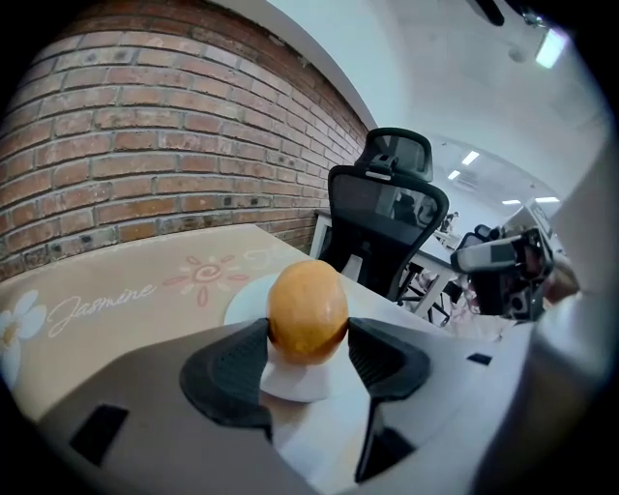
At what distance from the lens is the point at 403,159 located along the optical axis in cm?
45.5

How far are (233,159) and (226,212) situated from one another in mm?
184

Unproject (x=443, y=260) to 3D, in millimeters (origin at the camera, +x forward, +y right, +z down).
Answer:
(496, 577, 56)

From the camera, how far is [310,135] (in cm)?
60.9

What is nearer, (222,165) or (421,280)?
(222,165)

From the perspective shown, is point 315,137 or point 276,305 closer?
point 276,305

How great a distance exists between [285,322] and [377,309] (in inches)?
6.12

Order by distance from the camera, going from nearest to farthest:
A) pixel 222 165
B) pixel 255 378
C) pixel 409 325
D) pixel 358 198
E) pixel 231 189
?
1. pixel 255 378
2. pixel 409 325
3. pixel 222 165
4. pixel 231 189
5. pixel 358 198

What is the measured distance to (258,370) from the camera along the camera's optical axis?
0.075 meters

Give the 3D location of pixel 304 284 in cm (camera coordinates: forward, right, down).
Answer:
(9.8, -0.3, 2.6)

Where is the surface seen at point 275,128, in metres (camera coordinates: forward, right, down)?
(0.462, -0.130, -0.460)

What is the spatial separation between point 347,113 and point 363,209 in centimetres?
70.8

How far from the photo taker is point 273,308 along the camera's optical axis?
0.311 feet

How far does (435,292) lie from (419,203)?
43.4cm

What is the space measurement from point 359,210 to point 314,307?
1.965 ft

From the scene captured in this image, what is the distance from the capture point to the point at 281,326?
89 millimetres

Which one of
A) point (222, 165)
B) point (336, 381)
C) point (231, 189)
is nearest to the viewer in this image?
point (336, 381)

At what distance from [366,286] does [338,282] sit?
655 millimetres

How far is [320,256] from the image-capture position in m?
0.918

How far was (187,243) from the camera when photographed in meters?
0.237

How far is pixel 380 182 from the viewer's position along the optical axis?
1.563 ft

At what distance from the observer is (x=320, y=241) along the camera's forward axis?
3.023 feet

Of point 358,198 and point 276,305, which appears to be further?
point 358,198
